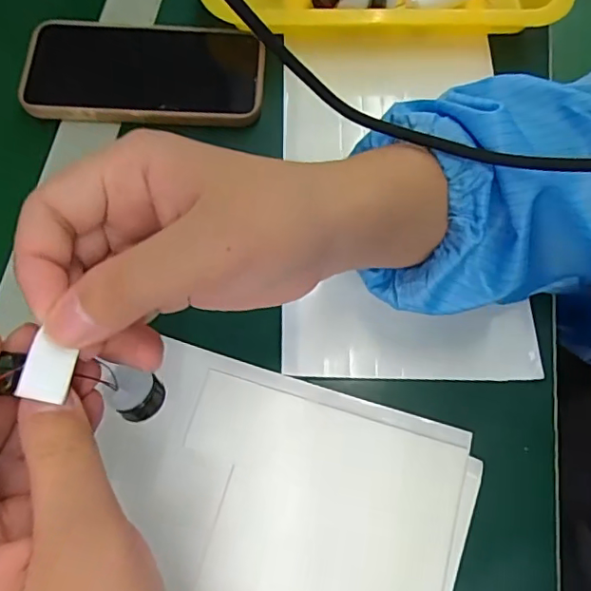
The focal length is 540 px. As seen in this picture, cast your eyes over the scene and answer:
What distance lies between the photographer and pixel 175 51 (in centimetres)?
38.6

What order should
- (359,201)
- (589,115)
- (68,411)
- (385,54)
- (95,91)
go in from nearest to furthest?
(68,411)
(359,201)
(589,115)
(95,91)
(385,54)

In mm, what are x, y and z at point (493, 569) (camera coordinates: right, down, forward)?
(100, 138, 273)

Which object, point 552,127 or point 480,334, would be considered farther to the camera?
point 480,334

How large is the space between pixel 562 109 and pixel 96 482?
268mm

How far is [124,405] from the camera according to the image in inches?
8.67

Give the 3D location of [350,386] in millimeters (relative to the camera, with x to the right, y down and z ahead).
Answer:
(31, 51, 307)

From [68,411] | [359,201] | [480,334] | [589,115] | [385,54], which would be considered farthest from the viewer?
[385,54]

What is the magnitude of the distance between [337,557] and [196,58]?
33.5 cm

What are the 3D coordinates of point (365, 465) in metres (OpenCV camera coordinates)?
(0.038, 0.091, 0.291)

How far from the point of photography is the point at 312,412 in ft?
0.983

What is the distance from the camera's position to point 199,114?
366 mm

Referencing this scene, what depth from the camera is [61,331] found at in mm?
181

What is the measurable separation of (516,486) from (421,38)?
31.2cm

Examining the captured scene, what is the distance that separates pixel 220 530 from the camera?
27.7 centimetres

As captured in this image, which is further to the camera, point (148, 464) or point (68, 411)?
point (148, 464)

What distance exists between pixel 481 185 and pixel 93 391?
0.187 m

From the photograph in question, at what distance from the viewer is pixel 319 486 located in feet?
0.943

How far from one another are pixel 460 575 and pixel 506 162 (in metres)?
0.203

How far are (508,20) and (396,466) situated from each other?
30.6 centimetres

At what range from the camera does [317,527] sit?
0.280 m

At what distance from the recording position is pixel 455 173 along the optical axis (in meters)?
0.244
